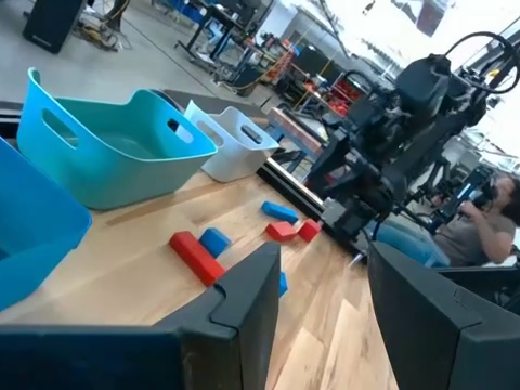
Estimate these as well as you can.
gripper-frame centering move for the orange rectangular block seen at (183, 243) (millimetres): 135 to the left, 119 down
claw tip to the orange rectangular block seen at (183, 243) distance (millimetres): 301
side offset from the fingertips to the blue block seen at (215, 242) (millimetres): 108 to the left
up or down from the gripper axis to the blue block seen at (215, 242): down
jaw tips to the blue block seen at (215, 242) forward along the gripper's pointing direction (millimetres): 272
